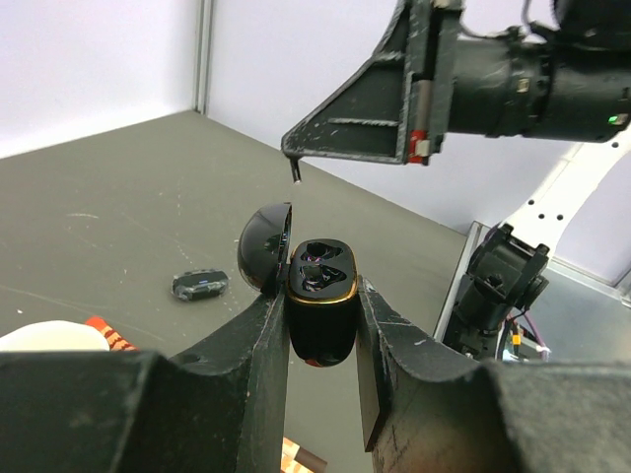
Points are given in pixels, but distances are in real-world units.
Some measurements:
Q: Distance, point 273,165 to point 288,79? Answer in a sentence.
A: A string stretched from point 273,165 to point 288,79 would measure 204 mm.
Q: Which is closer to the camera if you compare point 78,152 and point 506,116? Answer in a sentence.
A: Looking at point 78,152 and point 506,116, the camera sits closer to point 506,116.
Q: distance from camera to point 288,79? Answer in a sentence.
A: Seen from the camera, point 288,79 lies at a depth of 851 mm.
